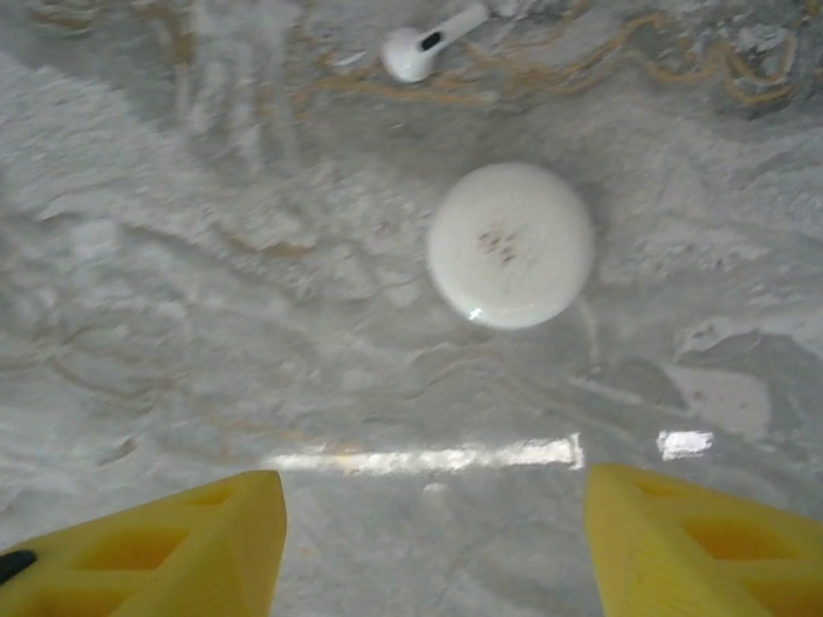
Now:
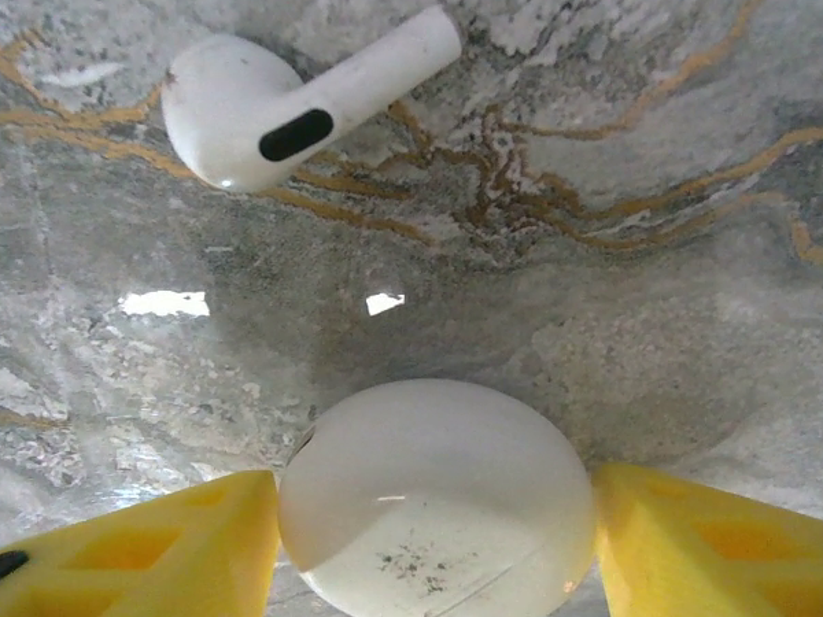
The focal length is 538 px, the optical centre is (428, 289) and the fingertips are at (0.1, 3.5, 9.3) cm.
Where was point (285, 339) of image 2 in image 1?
[426, 169]
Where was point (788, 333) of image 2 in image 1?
[667, 121]
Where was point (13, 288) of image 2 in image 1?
[306, 165]
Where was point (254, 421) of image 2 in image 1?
[410, 228]
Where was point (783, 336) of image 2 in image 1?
[666, 123]
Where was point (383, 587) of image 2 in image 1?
[479, 262]
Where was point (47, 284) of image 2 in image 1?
[320, 160]
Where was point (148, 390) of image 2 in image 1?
[357, 217]
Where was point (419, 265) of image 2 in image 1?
[483, 117]
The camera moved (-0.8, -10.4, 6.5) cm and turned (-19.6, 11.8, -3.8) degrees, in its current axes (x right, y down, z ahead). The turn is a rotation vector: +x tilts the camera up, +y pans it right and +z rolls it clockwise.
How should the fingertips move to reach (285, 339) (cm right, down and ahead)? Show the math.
Match in image 1: (426, 169)
Lens distortion: small
Without the rotation = (426, 169) rotated by (19.6, -11.8, 3.8) degrees = (320, -60)
Parallax in y = -60 - 339 = -399 px
Pixels from centre = -60 - 289 = -349 px
Depth = (focal length × move down - pixels from centre × move ahead) / parallax = (538 × (-10.4) - (-349) × 6.5) / (-399) = (-5595.2 - (-2268.5)) / (-399) = -3326.7 / (-399) = 8.3 cm
Right of the camera = (x - centre x) × depth / focal length = (285 - 428) × 8.3 / 538 = -2.2 cm
Down from the camera = (y - centre y) × depth / focal length = (339 - 289) × 8.3 / 538 = 0.8 cm
From the fingertips = (right, down, depth) - fingertips = (-2.2, 0.8, 8.3) - (0.1, 3.5, 9.3) = (-2.3, -2.7, -1.0) cm
If I closed now, would that point be between the fingertips? no
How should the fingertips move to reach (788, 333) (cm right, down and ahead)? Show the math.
Match in image 1: (667, 121)
Lens distortion: small
Without the rotation = (667, 121) rotated by (19.6, -11.8, 3.8) degrees = (590, -76)
Parallax in y = -76 - 333 = -409 px
Pixels from centre = -76 - 289 = -365 px
Depth = (focal length × move down - pixels from centre × move ahead) / parallax = (538 × (-10.4) - (-365) × 6.5) / (-409) = (-5595.2 - (-2372.5)) / (-409) = -3222.7 / (-409) = 7.9 cm
Right of the camera = (x - centre x) × depth / focal length = (788 - 428) × 7.9 / 538 = 5.3 cm
Down from the camera = (y - centre y) × depth / focal length = (333 - 289) × 7.9 / 538 = 0.6 cm
From the fingertips = (right, down, depth) - fingertips = (5.3, 0.6, 7.9) - (0.1, 3.5, 9.3) = (5.2, -2.9, -1.4) cm
If I closed now, would that point be between the fingertips? no
